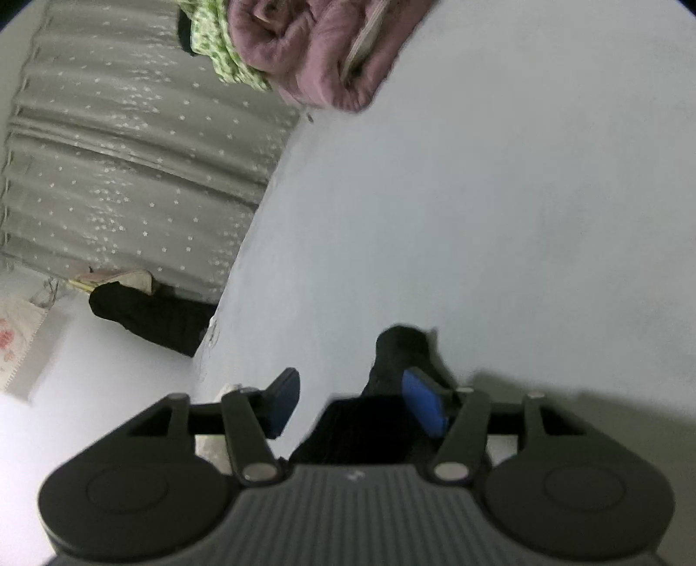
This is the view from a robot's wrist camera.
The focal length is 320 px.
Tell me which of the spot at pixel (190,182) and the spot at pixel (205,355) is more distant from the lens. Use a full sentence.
Of the pair the spot at pixel (190,182) and the spot at pixel (205,355), the one farther out is the spot at pixel (190,182).
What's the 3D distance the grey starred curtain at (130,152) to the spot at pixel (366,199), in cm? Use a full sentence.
The distance separating the grey starred curtain at (130,152) and the spot at pixel (366,199) is roughly 210.9 cm.
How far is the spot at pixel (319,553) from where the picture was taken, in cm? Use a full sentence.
The range from the camera to the spot at pixel (319,553) is 3.6 cm.
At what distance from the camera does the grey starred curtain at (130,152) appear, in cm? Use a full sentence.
The grey starred curtain at (130,152) sits 157.7 cm from the camera.
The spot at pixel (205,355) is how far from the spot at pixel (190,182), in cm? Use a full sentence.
The Euclidean distance from the spot at pixel (190,182) to the spot at pixel (205,355) measures 125.6 cm.
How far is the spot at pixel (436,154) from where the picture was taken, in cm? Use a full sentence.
The z-distance from the camera to the spot at pixel (436,154) is 23.5 cm.
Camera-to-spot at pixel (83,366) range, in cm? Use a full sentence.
The estimated depth of the spot at pixel (83,366) from the camera is 164.9 cm.
